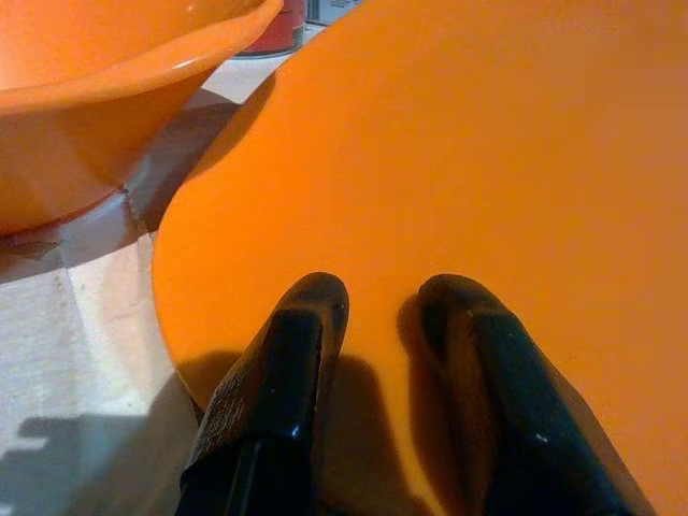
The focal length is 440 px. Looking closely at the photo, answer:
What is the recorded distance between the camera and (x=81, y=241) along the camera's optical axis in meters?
0.126

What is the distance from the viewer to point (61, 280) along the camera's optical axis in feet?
0.376

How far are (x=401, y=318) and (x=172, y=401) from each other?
0.056 metres

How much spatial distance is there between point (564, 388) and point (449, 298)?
29 millimetres

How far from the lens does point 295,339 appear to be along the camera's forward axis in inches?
2.79

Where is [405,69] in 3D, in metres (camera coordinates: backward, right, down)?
(-0.169, 0.023, -0.073)

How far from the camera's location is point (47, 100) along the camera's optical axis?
0.242 ft

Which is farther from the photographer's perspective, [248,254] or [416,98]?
[416,98]

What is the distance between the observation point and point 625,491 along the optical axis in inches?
2.17

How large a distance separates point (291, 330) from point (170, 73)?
0.059 m

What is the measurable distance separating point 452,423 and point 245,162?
10.4 centimetres

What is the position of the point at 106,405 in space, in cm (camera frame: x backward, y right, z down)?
(-9.5, -5.3, 3.3)

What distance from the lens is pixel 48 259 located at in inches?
4.71

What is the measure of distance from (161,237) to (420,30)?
0.131 metres

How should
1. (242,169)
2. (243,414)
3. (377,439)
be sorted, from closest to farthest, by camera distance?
(243,414) < (377,439) < (242,169)

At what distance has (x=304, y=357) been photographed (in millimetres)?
67

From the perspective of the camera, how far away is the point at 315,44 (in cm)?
17.4

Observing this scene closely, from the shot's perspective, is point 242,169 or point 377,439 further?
point 242,169

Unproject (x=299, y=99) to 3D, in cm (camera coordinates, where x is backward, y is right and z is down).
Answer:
(-16.2, -1.8, -5.8)

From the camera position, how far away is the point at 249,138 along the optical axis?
152 millimetres

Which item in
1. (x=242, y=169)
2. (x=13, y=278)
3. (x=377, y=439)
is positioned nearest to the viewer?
(x=377, y=439)

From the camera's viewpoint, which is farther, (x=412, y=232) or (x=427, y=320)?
(x=412, y=232)
